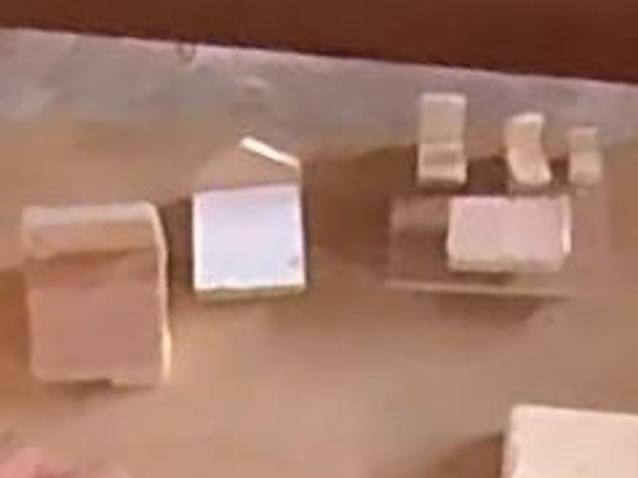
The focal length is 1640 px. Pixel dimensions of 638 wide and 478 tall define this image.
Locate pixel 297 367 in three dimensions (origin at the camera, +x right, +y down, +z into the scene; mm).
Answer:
(-9, 54, 692)

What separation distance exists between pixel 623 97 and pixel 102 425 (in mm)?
1009

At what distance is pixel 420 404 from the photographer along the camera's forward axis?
68.8cm

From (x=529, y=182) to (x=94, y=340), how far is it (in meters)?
0.194

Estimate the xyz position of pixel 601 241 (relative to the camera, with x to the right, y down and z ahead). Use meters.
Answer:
(0.119, 0.001, 0.692)

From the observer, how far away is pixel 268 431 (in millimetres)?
686

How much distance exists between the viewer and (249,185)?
709 mm

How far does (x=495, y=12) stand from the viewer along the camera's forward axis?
94.6cm

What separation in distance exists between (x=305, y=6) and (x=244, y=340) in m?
0.339

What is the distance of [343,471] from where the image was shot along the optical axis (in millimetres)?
680

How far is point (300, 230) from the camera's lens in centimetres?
70.6

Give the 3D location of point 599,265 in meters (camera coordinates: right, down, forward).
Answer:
(0.118, 0.011, 0.690)

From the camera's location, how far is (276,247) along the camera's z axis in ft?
2.303

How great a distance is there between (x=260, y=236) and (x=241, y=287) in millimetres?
24

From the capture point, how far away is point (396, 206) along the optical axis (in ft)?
2.320

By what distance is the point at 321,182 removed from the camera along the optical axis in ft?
2.366

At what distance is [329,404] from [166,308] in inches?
3.12

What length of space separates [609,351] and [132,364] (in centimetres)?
19.9
